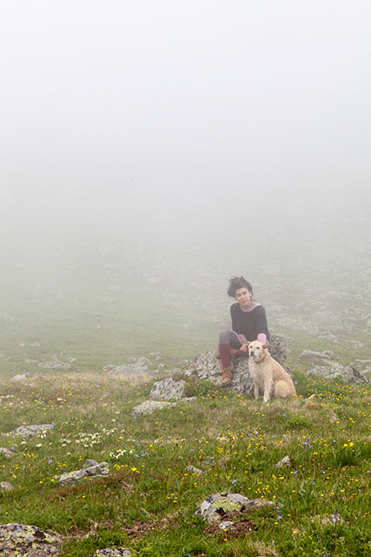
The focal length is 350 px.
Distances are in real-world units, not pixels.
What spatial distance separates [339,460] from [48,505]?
16.7 feet

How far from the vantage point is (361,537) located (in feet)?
12.8

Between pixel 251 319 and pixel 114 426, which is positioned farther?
pixel 251 319

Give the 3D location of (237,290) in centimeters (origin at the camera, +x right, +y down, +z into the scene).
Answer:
(224, 51, 1523)

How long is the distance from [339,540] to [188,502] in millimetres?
2381

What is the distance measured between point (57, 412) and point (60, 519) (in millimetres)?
8991

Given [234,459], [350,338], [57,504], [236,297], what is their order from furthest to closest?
1. [350,338]
2. [236,297]
3. [234,459]
4. [57,504]

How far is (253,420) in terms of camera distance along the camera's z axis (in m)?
10.4

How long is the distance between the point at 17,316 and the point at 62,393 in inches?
2127

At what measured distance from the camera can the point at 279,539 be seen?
416 cm

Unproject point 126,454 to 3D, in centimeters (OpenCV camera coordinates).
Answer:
(-135, 402, 809)

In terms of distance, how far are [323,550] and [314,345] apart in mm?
48957

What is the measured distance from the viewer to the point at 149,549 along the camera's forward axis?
426 centimetres

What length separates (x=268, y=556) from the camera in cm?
389

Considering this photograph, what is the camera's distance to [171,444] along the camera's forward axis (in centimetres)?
858

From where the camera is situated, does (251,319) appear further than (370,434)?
Yes

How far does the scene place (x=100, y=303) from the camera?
77.1 metres

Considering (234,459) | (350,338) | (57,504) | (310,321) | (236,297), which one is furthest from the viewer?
(310,321)

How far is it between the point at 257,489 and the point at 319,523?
58.9 inches

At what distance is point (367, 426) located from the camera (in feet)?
28.2

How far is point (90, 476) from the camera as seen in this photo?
22.9 ft

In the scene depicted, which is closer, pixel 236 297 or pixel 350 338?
pixel 236 297

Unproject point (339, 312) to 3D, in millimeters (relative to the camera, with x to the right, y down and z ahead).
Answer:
(29603, 6606, 68062)
